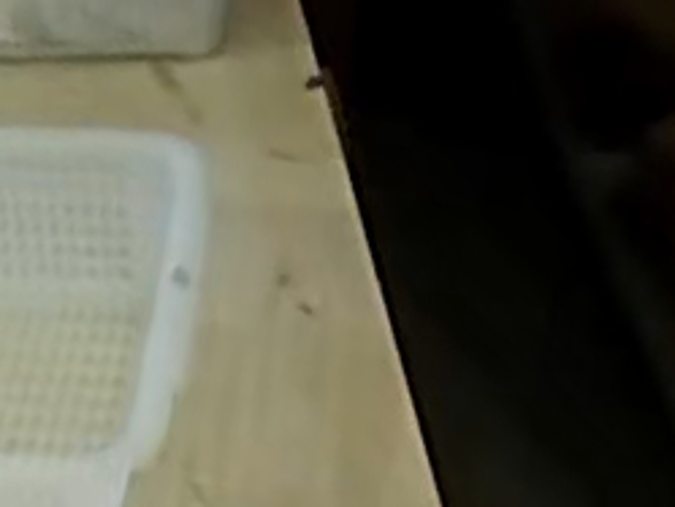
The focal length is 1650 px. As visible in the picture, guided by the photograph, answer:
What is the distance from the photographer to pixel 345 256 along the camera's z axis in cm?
105.5

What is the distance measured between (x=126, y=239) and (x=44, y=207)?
53 millimetres

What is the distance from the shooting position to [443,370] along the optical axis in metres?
1.919

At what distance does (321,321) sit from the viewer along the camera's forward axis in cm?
100.8

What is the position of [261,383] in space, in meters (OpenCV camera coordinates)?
(-0.044, 0.076, 0.960)

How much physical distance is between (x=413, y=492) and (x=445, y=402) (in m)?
0.995

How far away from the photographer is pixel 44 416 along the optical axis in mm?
923

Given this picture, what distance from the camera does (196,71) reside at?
1197mm

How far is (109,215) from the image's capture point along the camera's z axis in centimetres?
98.8

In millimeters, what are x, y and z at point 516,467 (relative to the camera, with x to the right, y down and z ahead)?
(201, 242, 1877)

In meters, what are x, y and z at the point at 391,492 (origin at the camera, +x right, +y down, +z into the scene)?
(0.030, 0.131, 0.909)

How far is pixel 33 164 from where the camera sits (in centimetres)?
97.5

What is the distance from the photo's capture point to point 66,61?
1217 mm

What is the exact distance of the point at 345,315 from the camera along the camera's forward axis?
1.019m
